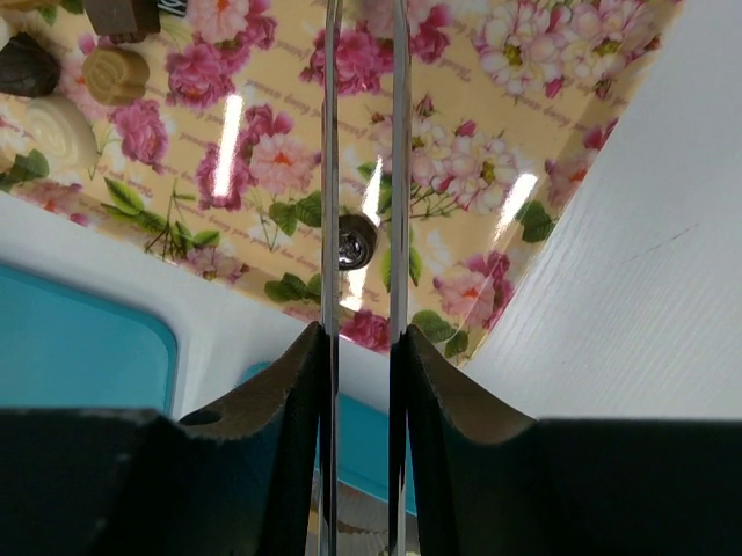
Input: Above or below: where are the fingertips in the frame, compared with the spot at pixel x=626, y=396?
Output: Above
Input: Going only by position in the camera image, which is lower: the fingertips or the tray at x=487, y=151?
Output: The fingertips
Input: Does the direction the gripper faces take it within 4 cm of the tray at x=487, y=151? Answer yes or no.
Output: No
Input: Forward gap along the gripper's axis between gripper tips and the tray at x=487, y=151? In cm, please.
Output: 9.9 cm
